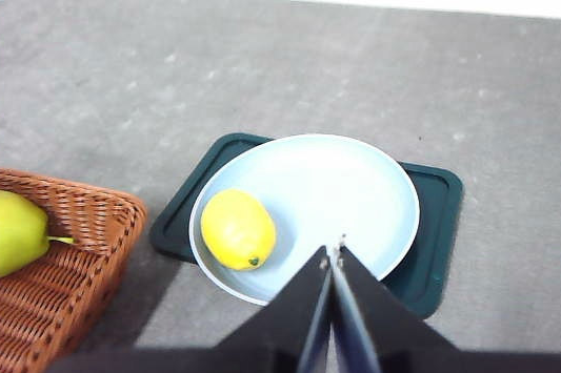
which direction does the plate at [325, 188] need to be dragged to reach the brown wicker basket at [46, 304], right or left?
=> Left
In the image, to move the plate at [325, 188] to the brown wicker basket at [46, 304], is the direction down or up?
=> Down
Can you confirm whether the yellow lemon at [236, 225] is narrower than 10 cm? Answer yes or no.
=> Yes
